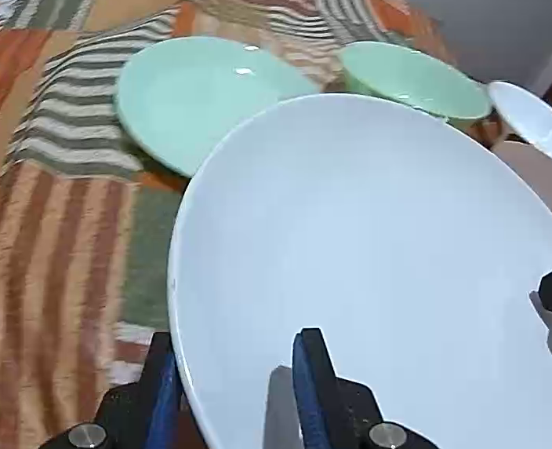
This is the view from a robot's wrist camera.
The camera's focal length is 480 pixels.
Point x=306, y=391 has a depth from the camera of 0.099 meters.
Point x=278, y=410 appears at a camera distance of 0.117 meters.
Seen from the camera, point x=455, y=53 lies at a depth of 2.011 meters.
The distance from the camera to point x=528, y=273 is 0.192 meters.
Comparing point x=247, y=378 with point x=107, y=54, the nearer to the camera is point x=247, y=378.
